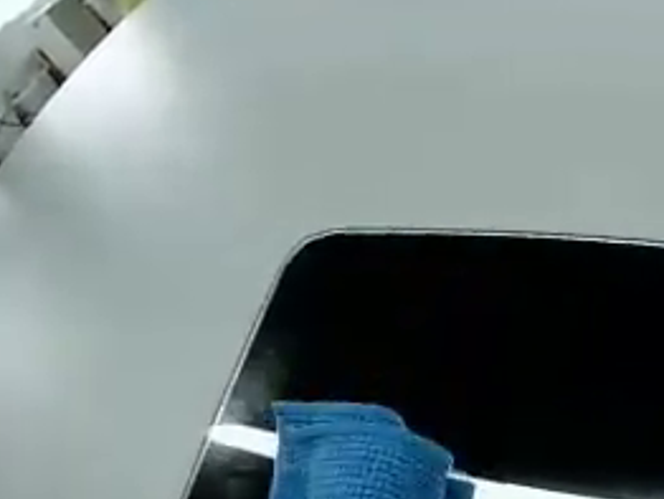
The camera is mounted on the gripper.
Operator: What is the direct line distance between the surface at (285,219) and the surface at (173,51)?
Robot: approximately 0.345 m
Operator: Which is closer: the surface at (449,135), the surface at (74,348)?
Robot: the surface at (449,135)
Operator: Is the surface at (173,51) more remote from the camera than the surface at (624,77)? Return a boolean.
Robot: true
